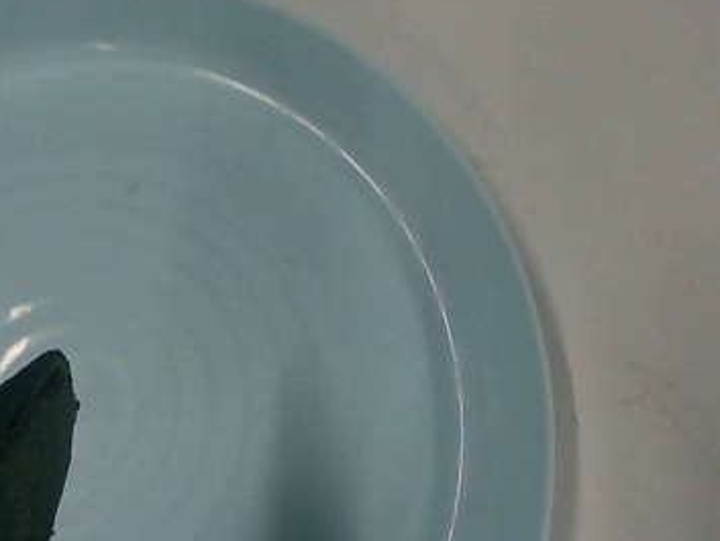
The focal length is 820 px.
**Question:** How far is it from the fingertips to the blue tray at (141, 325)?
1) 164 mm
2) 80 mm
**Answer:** 2) 80 mm

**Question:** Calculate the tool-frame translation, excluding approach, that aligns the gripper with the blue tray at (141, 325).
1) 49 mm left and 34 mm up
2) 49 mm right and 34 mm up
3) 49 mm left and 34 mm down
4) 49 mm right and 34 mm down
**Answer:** 3) 49 mm left and 34 mm down

